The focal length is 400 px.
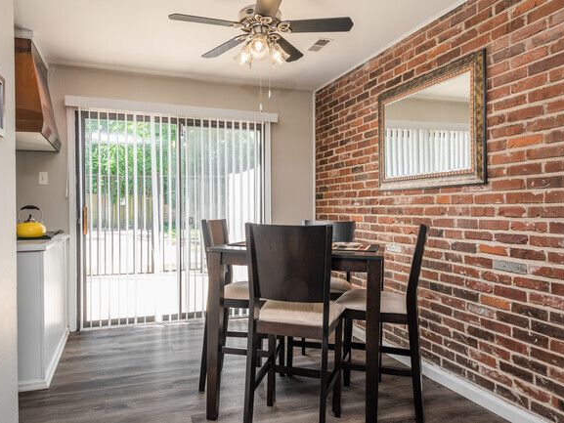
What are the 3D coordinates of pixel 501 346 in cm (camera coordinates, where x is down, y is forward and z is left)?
(77, 230, -125)

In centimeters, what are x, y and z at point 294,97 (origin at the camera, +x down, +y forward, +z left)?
(-131, 460, -14)

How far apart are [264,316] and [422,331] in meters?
1.47

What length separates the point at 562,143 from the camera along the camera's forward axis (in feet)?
6.52

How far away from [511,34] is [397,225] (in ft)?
5.00

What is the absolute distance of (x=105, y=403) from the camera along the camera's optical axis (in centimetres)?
236

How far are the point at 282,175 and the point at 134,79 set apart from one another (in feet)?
6.02

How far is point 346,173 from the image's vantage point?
401 centimetres

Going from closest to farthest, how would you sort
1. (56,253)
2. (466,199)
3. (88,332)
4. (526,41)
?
(526,41) < (466,199) < (56,253) < (88,332)

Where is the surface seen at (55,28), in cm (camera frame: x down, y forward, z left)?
(-138, 299, 172)

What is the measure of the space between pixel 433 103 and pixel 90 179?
3061mm

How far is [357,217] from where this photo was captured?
12.6ft

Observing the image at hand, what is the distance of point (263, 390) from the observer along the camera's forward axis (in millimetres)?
2566

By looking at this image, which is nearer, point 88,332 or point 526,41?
point 526,41

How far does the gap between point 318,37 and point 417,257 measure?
195cm

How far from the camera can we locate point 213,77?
162 inches

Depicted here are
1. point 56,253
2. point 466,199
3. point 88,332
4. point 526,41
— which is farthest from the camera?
point 88,332

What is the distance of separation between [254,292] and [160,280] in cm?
229

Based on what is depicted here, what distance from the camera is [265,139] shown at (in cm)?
446

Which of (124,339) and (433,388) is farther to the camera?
(124,339)

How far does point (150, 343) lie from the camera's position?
342 cm

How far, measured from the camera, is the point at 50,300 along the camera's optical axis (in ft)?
9.05

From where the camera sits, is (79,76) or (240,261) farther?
(79,76)
